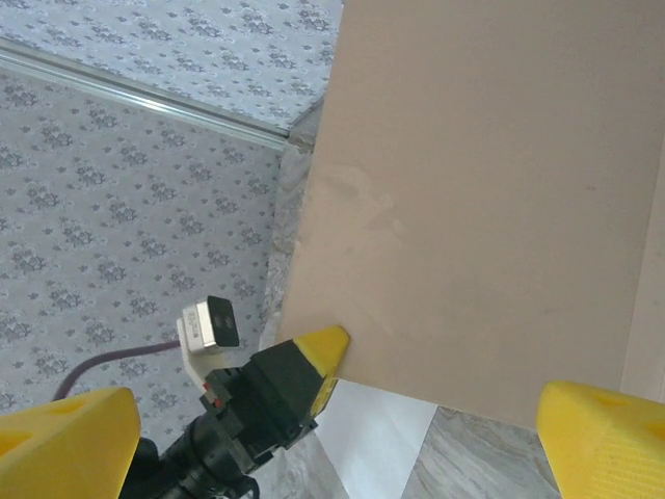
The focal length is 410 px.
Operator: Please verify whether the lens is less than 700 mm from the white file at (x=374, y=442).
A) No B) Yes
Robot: B) Yes
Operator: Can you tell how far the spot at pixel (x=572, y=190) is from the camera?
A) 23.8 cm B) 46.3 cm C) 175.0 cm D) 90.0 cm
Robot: A) 23.8 cm
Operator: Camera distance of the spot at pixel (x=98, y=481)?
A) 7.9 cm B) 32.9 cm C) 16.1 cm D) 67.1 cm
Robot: A) 7.9 cm
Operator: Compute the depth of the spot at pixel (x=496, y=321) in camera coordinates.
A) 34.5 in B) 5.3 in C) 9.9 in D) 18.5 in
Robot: C) 9.9 in
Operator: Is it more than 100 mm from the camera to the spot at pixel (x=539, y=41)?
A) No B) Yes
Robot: B) Yes
